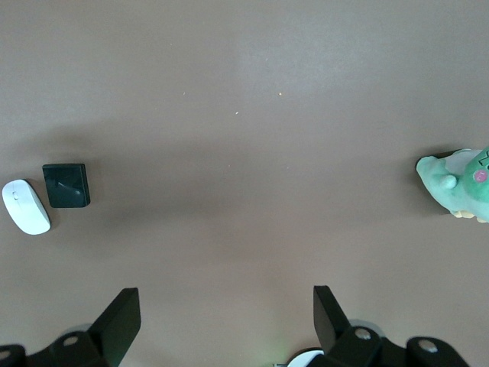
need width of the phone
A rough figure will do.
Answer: 3 inches
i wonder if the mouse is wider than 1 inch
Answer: yes
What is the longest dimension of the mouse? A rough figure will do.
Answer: 4 inches
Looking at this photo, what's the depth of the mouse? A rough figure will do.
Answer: 22 inches
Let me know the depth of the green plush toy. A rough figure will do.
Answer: 18 inches
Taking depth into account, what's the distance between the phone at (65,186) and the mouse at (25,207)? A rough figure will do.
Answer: 4 inches
